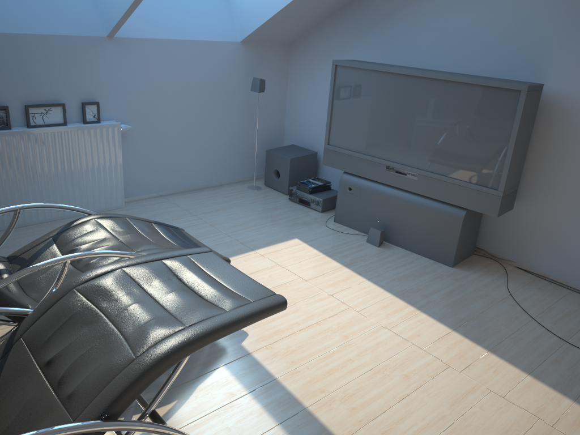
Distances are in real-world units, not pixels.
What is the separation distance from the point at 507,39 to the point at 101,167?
349 centimetres

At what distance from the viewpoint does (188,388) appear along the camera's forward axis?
2493mm

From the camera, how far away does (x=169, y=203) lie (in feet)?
16.0

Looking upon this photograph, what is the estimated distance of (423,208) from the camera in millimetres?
4073

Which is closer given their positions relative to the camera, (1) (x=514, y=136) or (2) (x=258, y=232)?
(1) (x=514, y=136)

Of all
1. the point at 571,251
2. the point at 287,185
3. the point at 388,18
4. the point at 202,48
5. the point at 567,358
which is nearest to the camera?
the point at 567,358

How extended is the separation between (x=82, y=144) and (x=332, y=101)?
220 centimetres

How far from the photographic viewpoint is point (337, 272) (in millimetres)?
3785

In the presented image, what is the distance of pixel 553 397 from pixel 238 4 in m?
4.33

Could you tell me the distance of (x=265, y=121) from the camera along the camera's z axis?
18.6ft

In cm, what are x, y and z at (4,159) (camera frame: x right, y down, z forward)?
(-221, -45, 390)

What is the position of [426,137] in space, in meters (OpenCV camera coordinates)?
(1.08, -0.63, 3.97)

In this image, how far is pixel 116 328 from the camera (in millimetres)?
1827

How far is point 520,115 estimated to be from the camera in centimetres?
343

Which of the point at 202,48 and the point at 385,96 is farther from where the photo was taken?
the point at 202,48

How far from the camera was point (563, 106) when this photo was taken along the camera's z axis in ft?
11.8

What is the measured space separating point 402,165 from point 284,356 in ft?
6.77

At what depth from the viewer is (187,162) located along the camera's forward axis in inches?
203

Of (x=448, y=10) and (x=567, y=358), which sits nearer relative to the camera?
(x=567, y=358)

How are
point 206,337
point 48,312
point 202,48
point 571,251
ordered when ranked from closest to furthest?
point 206,337 < point 48,312 < point 571,251 < point 202,48

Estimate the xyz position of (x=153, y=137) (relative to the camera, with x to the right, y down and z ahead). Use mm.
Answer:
(-1309, -767, 4805)

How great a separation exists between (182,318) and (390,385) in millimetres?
1318

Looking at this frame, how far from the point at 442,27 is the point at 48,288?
3.55 m
